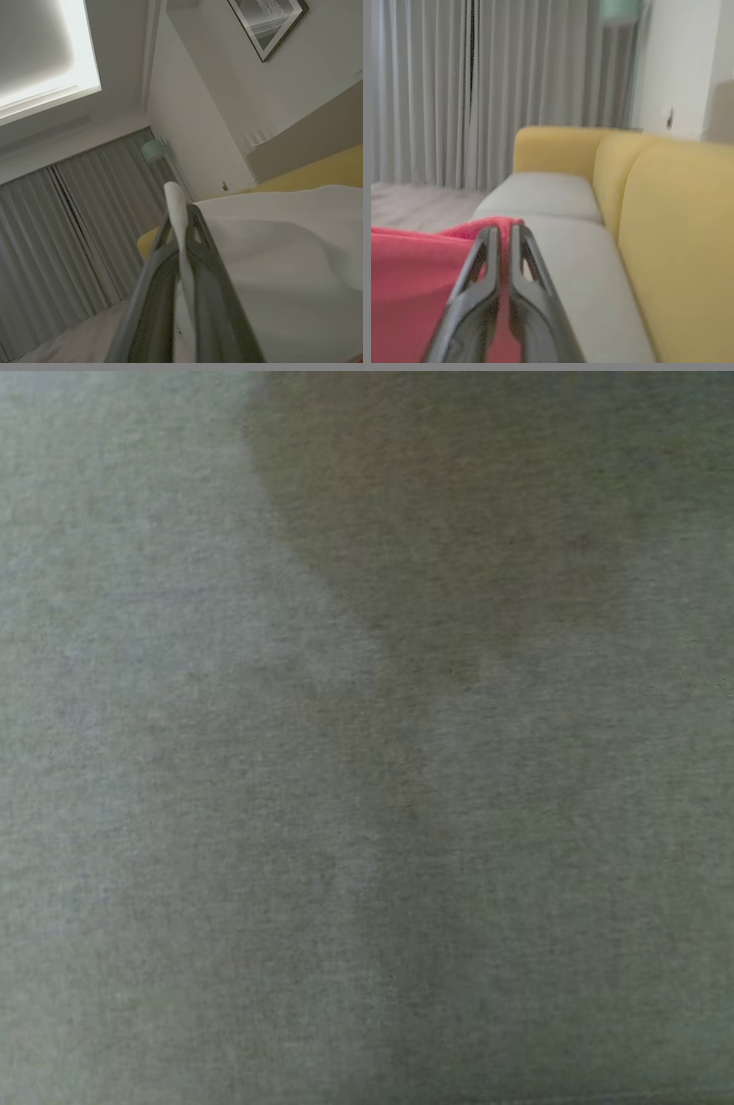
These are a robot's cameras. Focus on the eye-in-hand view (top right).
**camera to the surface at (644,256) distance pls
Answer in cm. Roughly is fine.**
92 cm

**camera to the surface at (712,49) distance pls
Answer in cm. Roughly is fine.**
151 cm

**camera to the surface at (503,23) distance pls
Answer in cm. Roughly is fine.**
333 cm

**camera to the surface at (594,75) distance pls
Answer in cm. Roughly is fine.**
336 cm

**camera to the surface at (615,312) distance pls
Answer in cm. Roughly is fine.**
72 cm

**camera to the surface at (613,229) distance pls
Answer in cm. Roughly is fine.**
143 cm

